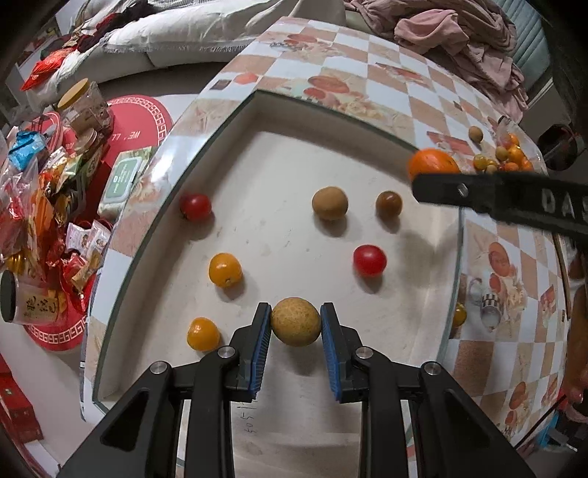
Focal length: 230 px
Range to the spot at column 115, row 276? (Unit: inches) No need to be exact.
Around 6 in
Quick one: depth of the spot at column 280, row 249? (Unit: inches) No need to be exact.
Around 6 in
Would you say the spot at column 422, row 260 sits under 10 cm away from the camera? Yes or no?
No
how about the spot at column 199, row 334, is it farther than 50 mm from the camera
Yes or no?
Yes
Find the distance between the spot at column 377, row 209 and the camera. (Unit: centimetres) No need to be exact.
Around 17 cm
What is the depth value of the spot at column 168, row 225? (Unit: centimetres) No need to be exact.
Around 14 cm
